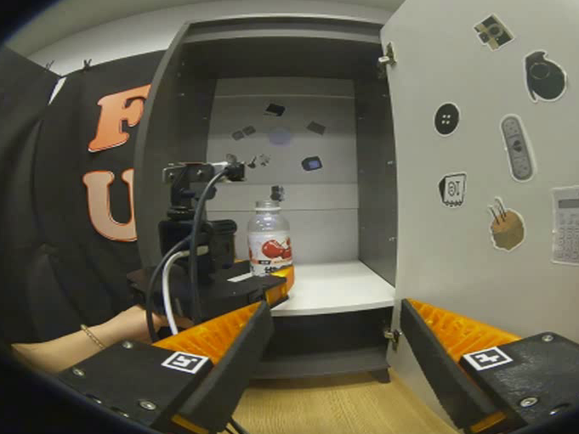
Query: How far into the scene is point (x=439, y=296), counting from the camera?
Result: approx. 25.9 cm
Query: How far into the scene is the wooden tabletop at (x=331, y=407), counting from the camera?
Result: approx. 41.3 cm
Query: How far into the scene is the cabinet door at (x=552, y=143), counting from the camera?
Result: approx. 10.8 cm
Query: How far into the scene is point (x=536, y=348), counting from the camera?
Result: approx. 5.4 cm
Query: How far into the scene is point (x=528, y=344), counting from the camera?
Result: approx. 5.9 cm
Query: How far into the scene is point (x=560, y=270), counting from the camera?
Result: approx. 10.5 cm
